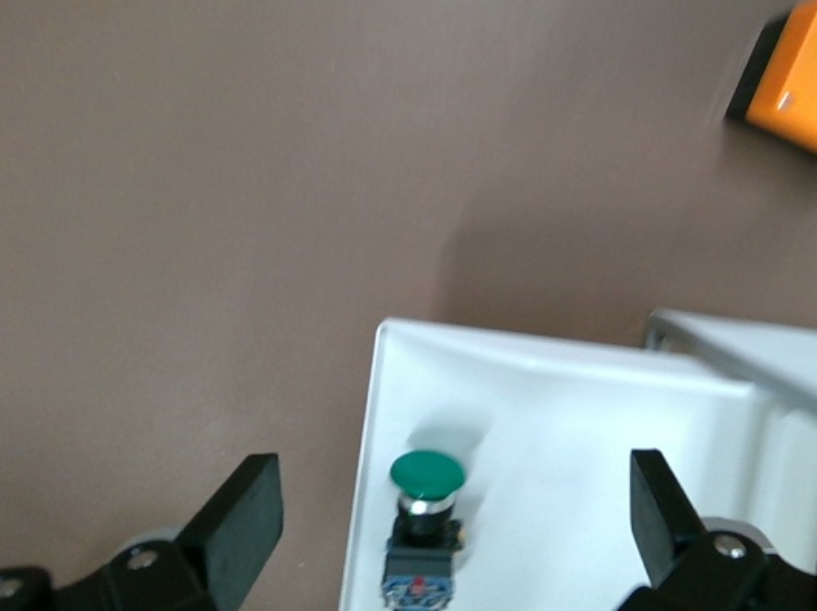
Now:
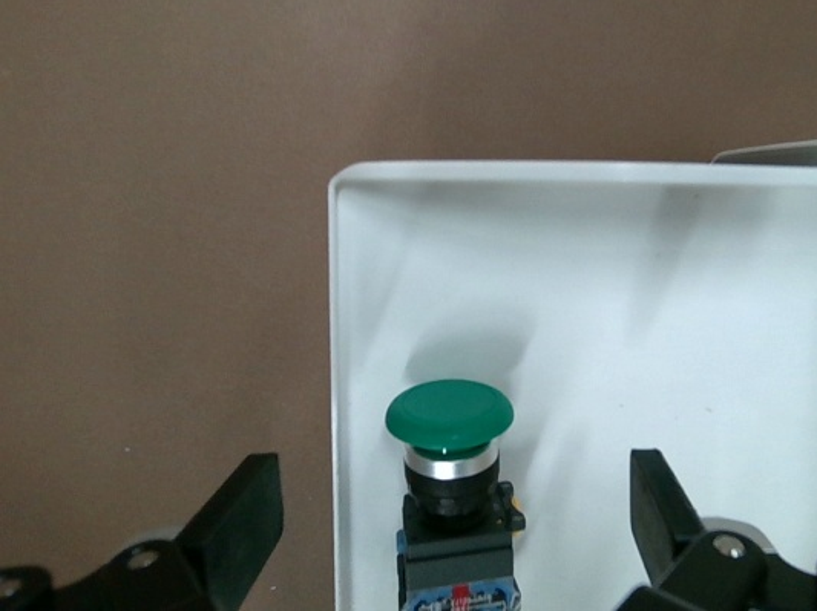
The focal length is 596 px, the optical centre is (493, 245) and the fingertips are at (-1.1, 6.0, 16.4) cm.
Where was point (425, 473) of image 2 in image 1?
[407, 507]
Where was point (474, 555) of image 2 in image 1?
[430, 561]
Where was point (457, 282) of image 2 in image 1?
[446, 392]
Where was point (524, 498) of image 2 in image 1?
[470, 531]
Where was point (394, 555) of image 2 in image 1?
[383, 552]
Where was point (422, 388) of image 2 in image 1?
[414, 454]
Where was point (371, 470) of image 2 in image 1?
[377, 499]
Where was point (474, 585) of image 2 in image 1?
[427, 579]
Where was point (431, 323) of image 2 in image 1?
[426, 414]
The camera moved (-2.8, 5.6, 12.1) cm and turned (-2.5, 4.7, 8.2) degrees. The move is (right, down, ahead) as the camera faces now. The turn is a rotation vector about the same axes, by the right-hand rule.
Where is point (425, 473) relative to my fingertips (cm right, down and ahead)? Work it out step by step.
Same point in image 1: (407, 507)
Lens distortion: small
Without the rotation = (407, 507) rotated by (2.5, -4.7, -8.2) degrees = (395, 493)
Shift in x = 395 - 425 = -30 px
Pixels from centre = 395 - 493 = -98 px
Depth = (focal length * move right - pixels from centre * move ahead) / shift = (596 * (-2.8) - (-98) * 12.1) / (-30) = (-1668.8 - (-1185.8)) / (-30) = -483 / (-30) = 16.1 cm
Right of the camera = (x - centre x) * depth / focal length = (425 - 493) * 16.1 / 596 = -1.8 cm
Down from the camera = (y - centre y) * depth / focal length = (473 - 245) * 16.1 / 596 = 6.2 cm
Offset = (right, down, depth) - fingertips = (-1.8, 6.2, 16.1) - (-1.1, 6.0, 16.4) = (-0.7, 0.2, -0.3) cm
If I closed now, would that point be between the fingertips? yes
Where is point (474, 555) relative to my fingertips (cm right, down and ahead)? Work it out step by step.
Same point in image 1: (430, 561)
Lens distortion: small
Without the rotation = (430, 561) rotated by (2.5, -4.7, -8.2) degrees = (426, 540)
Shift in x = 426 - 474 = -48 px
Pixels from centre = 426 - 493 = -67 px
Depth = (focal length * move right - pixels from centre * move ahead) / shift = (596 * (-2.8) - (-67) * 12.1) / (-48) = (-1668.8 - (-810.7)) / (-48) = -858.1 / (-48) = 17.9 cm
Right of the camera = (x - centre x) * depth / focal length = (474 - 493) * 17.9 / 596 = -0.6 cm
Down from the camera = (y - centre y) * depth / focal length = (555 - 245) * 17.9 / 596 = 9.3 cm
Offset = (right, down, depth) - fingertips = (-0.6, 9.3, 17.9) - (-1.1, 6.0, 16.4) = (0.5, 3.3, 1.5) cm
If I closed now, would that point be between the fingertips? no
